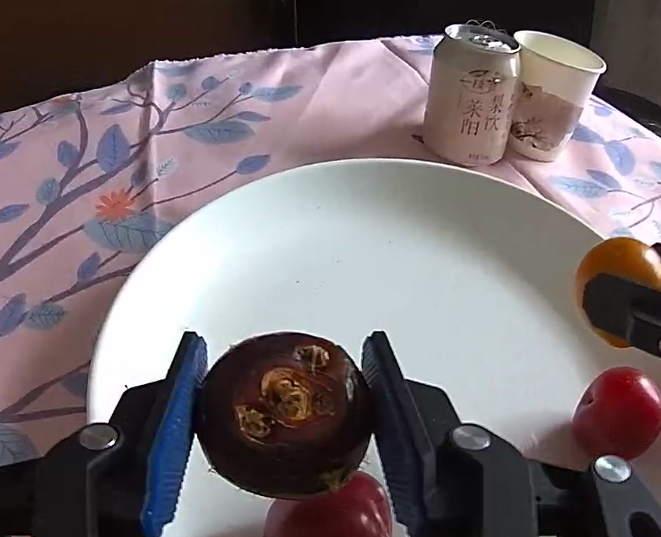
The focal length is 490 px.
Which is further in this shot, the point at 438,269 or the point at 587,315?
the point at 438,269

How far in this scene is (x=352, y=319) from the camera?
0.228 m

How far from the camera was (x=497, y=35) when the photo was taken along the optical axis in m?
0.303

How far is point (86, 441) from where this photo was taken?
0.241 feet

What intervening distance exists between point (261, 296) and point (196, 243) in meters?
0.040

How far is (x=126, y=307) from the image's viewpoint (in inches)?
7.35

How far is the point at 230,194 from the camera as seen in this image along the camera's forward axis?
0.790 ft

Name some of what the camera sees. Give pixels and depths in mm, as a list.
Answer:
- dark brown fruit [286,414]: 101 mm
- white plate [369,229]: 266 mm

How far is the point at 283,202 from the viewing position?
0.836 ft

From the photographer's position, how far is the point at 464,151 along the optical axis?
1.073 feet

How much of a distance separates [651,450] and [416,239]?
16.7 centimetres

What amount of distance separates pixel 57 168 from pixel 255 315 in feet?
0.656

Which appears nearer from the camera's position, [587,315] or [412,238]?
[587,315]

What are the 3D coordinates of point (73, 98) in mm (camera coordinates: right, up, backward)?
(-231, 152, -376)

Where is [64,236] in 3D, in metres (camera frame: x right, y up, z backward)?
(-0.160, 0.017, -0.262)

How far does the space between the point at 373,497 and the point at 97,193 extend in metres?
0.258

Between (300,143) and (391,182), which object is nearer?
(391,182)

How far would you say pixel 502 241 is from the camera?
0.852ft
